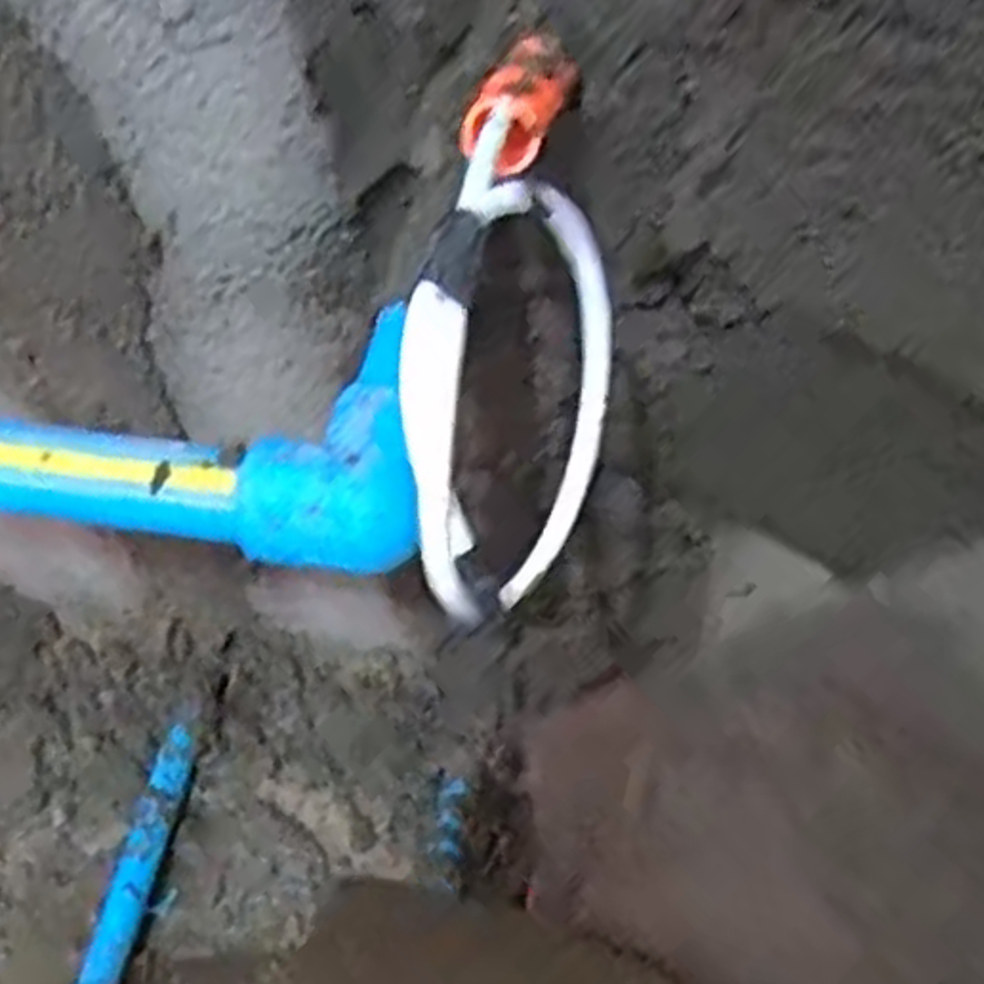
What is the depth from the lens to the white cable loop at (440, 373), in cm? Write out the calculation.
Opposite edges: (505, 94), (505, 614)
Physical span across the view ≈ 13.3 cm
Span in pixels = 614 − 94 = 520 px
Focal length ≈ 1150 px
Distance from the camera = focal length × physical span ÷ span in pixels = 1150 × 13.3 ÷ 520 = 29.4 cm
